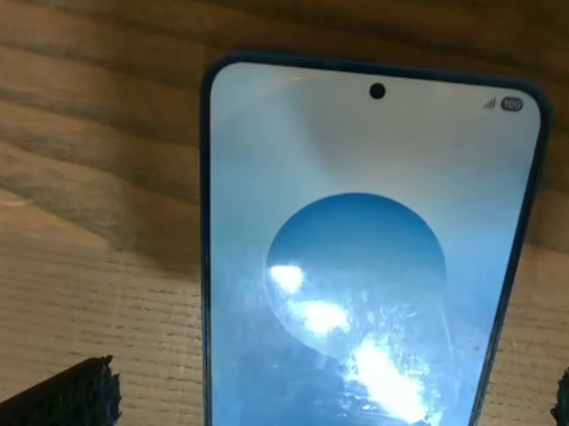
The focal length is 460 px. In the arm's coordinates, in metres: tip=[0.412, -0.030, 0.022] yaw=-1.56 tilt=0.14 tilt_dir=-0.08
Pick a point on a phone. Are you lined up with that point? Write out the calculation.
Phone: pixel (372, 160)
Where the gripper would land: (335, 330)
Error right in the picture ≈ 0.008 m
Error up in the picture ≈ 0.044 m
Picture right, in the arm's axes = (cos(yaw), sin(yaw)) = (cos(-1.56), sin(-1.56)) = (0.011, -1.000)
Picture up, in the arm's axes = (-sin(yaw), cos(yaw)) = (1.000, 0.011)
Move = error right × picture right + error up × picture up = 0.008 × (0.011, -1.000) + 0.044 × (1.000, 0.011) = (0.044, -0.008) m
Goal = tip + move = (0.412, -0.030) + (0.044, -0.008) = (0.456, -0.038) m
Length of the move = √(0.044² + (-0.008)²) = 0.045 m
Lined up (within 0.02 m)? 0.045 ≥ 0.02, so no
